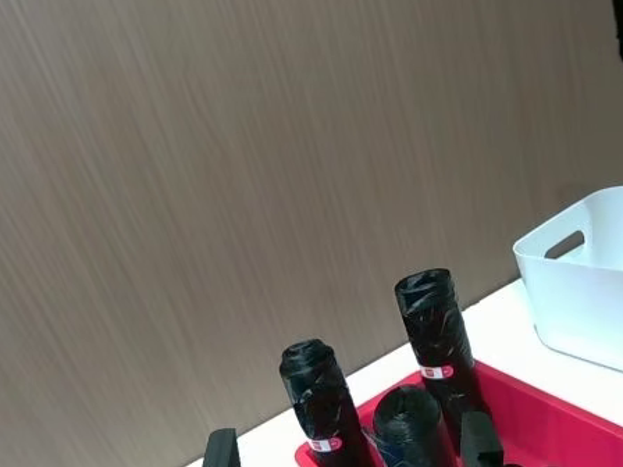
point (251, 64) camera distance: 55.2 centimetres.
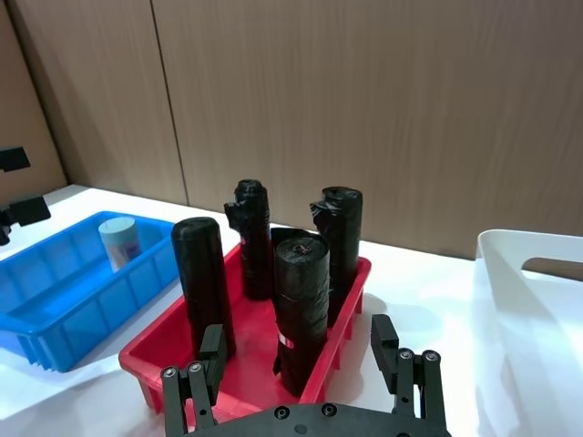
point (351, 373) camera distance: 37.8 centimetres.
